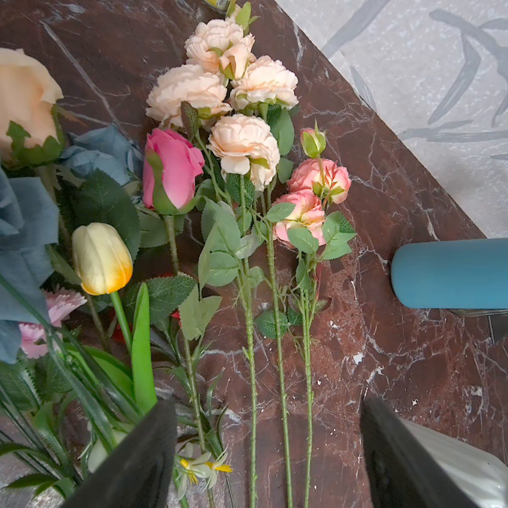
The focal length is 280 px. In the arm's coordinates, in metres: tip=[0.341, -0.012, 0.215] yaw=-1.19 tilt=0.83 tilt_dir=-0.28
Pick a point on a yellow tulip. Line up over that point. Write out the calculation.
Yellow tulip: pixel (103, 261)
Where the gripper would land: (147, 342)
Offset right in the picture ≈ -0.046 m
Offset up in the picture ≈ 0.058 m
Picture right, in the arm's axes = (cos(yaw), sin(yaw)) = (cos(-1.19), sin(-1.19)) = (0.372, -0.928)
Picture up, in the arm's axes = (-sin(yaw), cos(yaw)) = (0.928, 0.372)
Move = offset right · picture right + offset up · picture up = -0.046 · (0.372, -0.928) + 0.058 · (0.928, 0.372) = (0.037, 0.064) m
Target = tip + move = (0.341, -0.012) + (0.037, 0.064) = (0.378, 0.052) m
Length of the move = √(0.037² + 0.064²) = 0.074 m
Lined up before the move (within 0.02 m)? 0.074 ≥ 0.02, so no
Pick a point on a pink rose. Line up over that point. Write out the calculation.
Pink rose: pixel (328, 177)
Where the gripper would land: (147, 342)
Offset right in the picture ≈ 0.174 m
Offset up in the picture ≈ 0.166 m
Picture right, in the arm's axes = (cos(yaw), sin(yaw)) = (cos(-1.19), sin(-1.19)) = (0.372, -0.928)
Picture up, in the arm's axes = (-sin(yaw), cos(yaw)) = (0.928, 0.372)
Move = offset right · picture right + offset up · picture up = 0.174 · (0.372, -0.928) + 0.166 · (0.928, 0.372) = (0.219, -0.100) m
Target = tip + move = (0.341, -0.012) + (0.219, -0.100) = (0.560, -0.112) m
Length of the move = √(0.219² + (-0.100)²) = 0.241 m
Lined up before the move (within 0.02 m)? 0.241 ≥ 0.02, so no
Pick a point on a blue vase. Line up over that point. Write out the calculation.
Blue vase: pixel (495, 272)
Where the gripper would land: (147, 342)
Offset right in the picture ≈ 0.365 m
Offset up in the picture ≈ 0.064 m
Picture right, in the arm's axes = (cos(yaw), sin(yaw)) = (cos(-1.19), sin(-1.19)) = (0.372, -0.928)
Picture up, in the arm's axes = (-sin(yaw), cos(yaw)) = (0.928, 0.372)
Move = offset right · picture right + offset up · picture up = 0.365 · (0.372, -0.928) + 0.064 · (0.928, 0.372) = (0.195, -0.315) m
Target = tip + move = (0.341, -0.012) + (0.195, -0.315) = (0.536, -0.327) m
Length of the move = √(0.195² + (-0.315)²) = 0.370 m
Lined up before the move (within 0.02 m)? 0.370 ≥ 0.02, so no
